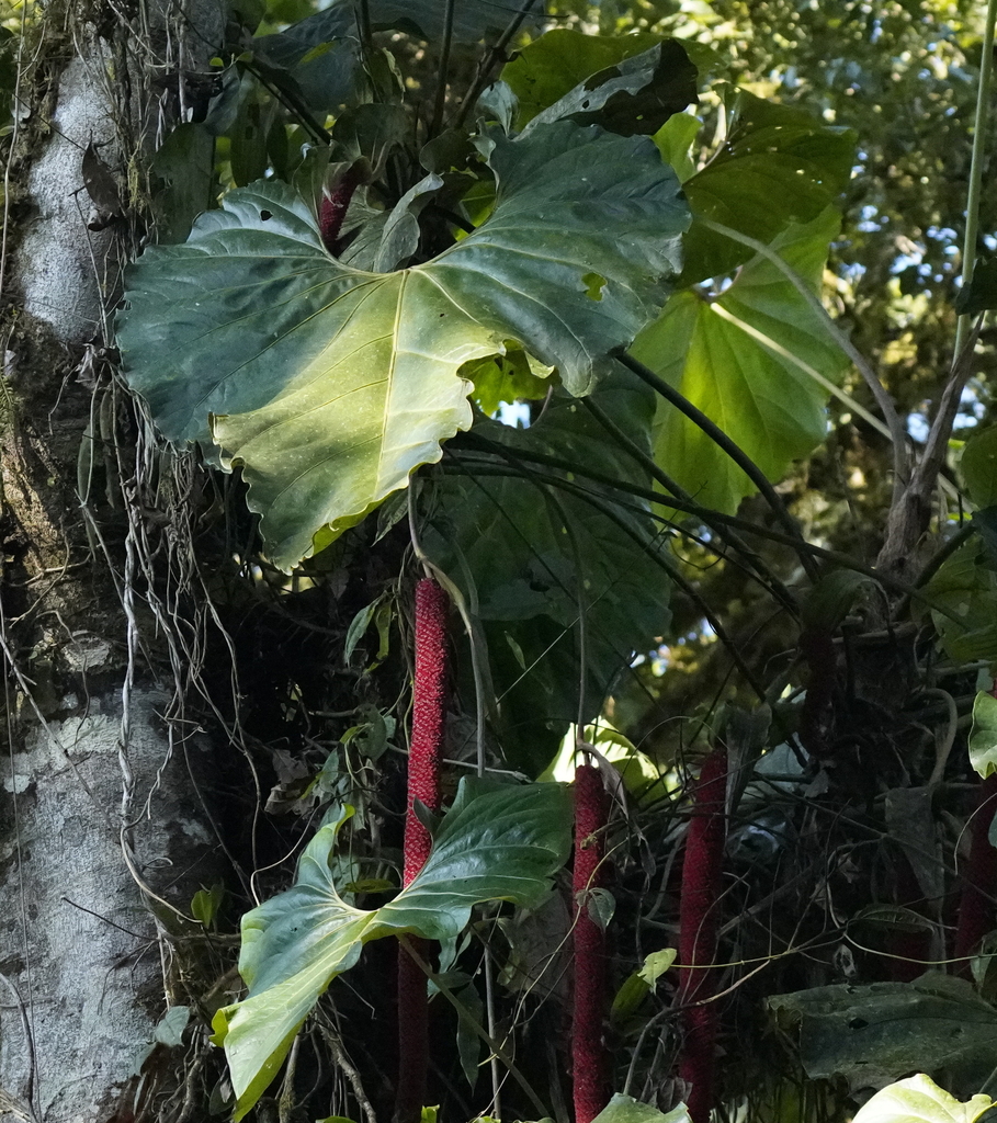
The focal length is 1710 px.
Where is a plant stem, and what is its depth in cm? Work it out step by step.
Position in the image: (722, 445)
Endpoints: (621, 351), (816, 575)
Size in the image = √((816 - 621)² + (575 - 351)²) = 297 px
Real size ≈ 26.0 cm
Distance = focal length · real size / size in the image = 1710 · 26.0 / 297 = 149.7 cm
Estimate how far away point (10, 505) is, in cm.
141.4
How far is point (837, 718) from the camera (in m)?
1.460
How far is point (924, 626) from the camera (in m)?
1.529
